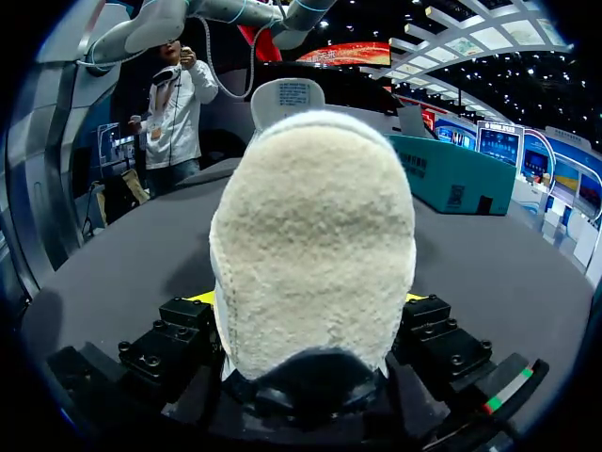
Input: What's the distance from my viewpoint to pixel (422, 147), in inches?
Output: 15.0
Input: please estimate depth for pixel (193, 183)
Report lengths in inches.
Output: 18.1
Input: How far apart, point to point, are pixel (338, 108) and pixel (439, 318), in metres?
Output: 2.646
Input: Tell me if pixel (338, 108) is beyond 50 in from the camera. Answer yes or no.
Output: yes
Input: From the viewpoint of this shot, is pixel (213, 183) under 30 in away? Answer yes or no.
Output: yes
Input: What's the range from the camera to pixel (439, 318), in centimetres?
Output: 6.1
